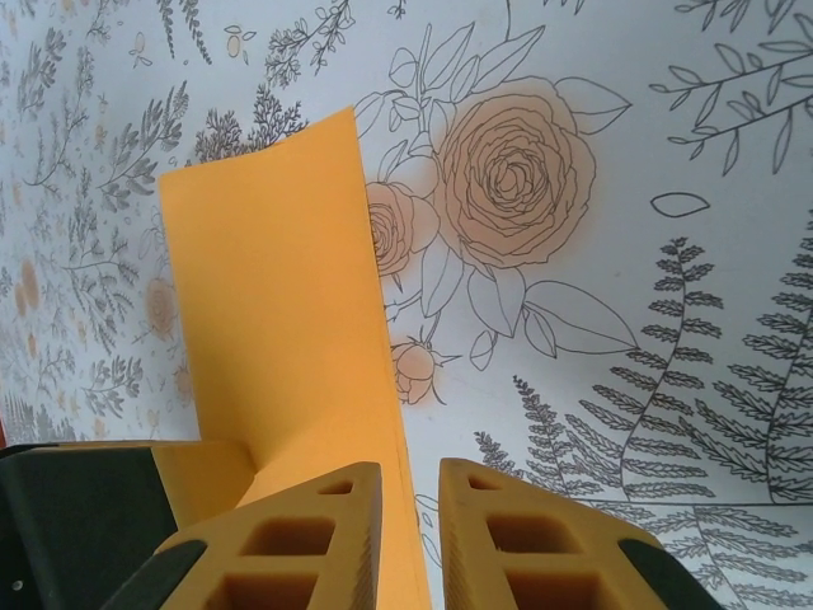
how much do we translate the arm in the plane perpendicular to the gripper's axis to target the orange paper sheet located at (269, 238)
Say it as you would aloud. left five centimetres; up two centimetres
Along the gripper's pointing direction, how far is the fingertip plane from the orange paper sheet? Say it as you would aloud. nine centimetres
